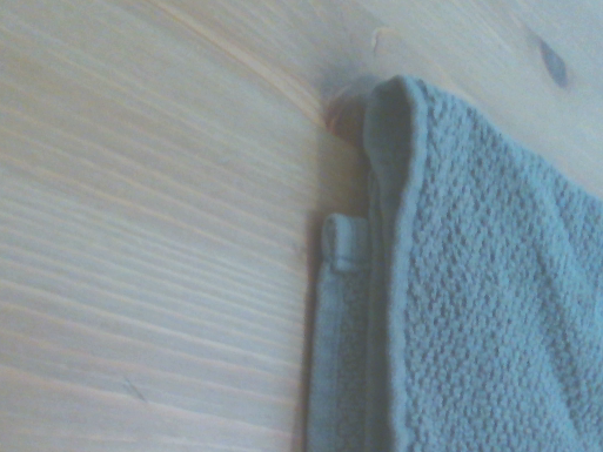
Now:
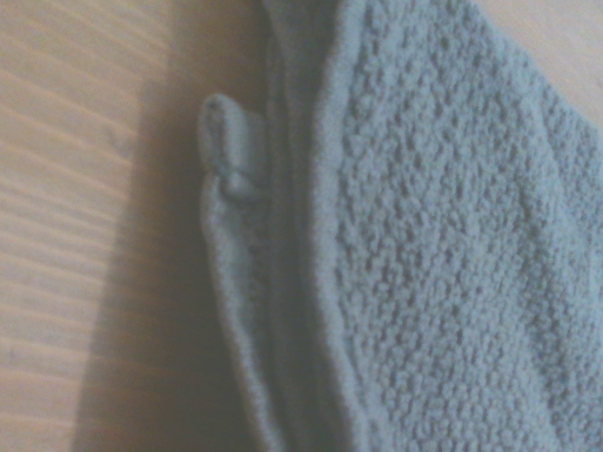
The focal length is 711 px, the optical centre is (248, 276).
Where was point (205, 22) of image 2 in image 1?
[334, 168]
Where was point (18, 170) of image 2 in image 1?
[247, 261]
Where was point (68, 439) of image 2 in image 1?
[273, 406]
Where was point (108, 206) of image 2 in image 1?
[288, 277]
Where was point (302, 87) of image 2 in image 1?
[394, 204]
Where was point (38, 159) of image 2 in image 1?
[255, 254]
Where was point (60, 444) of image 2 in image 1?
[269, 408]
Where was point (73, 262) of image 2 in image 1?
[272, 309]
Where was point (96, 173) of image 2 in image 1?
[282, 260]
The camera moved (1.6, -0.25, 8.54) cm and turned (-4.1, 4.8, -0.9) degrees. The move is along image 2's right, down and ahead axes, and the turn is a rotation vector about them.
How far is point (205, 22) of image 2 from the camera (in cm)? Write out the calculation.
In image 1: (334, 168)
Lens distortion: small
Without the rotation = (334, 168) rotated by (4.1, -4.8, 0.9) degrees = (277, 117)
Shift in y = 117 - 22 = 95 px
Pixels from centre = 117 - 276 = -159 px
Depth = (focal length × move down - pixels from centre × move ahead) / shift = (711 × (-0.25) - (-159) × 8.54) / 95 = (-177.75 - (-1357.86)) / 95 = 1180.11 / 95 = 12.4 cm
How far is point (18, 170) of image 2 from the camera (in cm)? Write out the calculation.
In image 1: (247, 261)
Lens distortion: small
Without the rotation = (247, 261) rotated by (4.1, -4.8, 0.9) degrees = (188, 209)
Shift in x = 188 - 18 = 170 px
Pixels from centre = 188 - 248 = -60 px
Depth = (focal length × move right - pixels from centre × move ahead) / shift = (711 × 1.6 - (-60) × 8.54) / 170 = (1137.6 - (-512.4)) / 170 = 1650 / 170 = 9.7 cm
